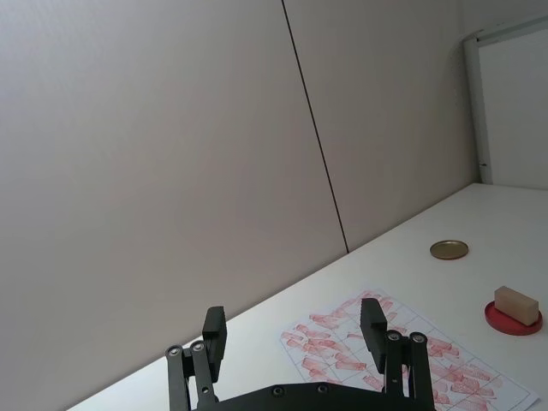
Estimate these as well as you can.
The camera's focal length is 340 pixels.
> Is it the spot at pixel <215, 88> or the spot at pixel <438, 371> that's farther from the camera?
Between the spot at pixel <215, 88> and the spot at pixel <438, 371>, the more distant from the lens is the spot at pixel <215, 88>.
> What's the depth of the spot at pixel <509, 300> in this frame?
The spot at pixel <509, 300> is at a depth of 43.0 cm.
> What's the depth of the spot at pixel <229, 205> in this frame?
The spot at pixel <229, 205> sits 60.9 cm from the camera.
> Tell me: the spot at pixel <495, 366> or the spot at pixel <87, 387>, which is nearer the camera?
Between the spot at pixel <495, 366> and the spot at pixel <87, 387>, the one closer to the camera is the spot at pixel <495, 366>.
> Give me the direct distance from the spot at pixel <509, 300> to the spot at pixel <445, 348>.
The real-world distance between the spot at pixel <509, 300> and the spot at pixel <445, 348> is approximately 10.3 cm.
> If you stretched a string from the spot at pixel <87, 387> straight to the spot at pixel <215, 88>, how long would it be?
The direct distance between the spot at pixel <87, 387> and the spot at pixel <215, 88> works out to 53.6 cm.
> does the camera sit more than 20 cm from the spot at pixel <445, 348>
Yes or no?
yes
